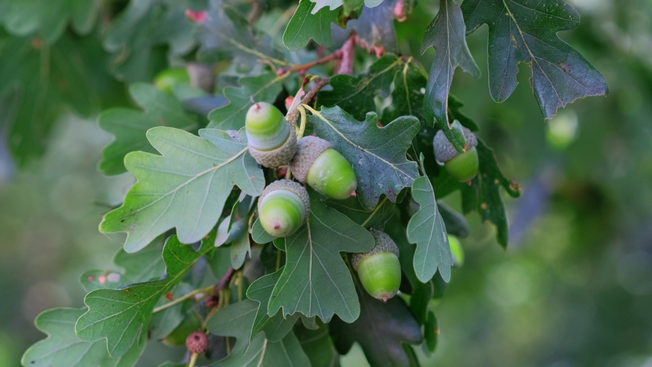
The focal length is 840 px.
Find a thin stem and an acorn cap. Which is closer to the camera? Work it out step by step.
Thin stem: pixel (183, 298), depth ≈ 34.4 cm
Acorn cap: pixel (289, 188), depth ≈ 28.4 cm
Compare the depths: 28.4 < 34.4
Closer to the camera: acorn cap
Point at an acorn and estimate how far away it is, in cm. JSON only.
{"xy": [379, 267], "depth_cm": 29.7}
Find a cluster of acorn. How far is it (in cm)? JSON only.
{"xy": [321, 178], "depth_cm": 28.3}
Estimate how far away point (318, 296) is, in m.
0.297
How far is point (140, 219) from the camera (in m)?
0.288
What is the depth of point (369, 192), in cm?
29.7
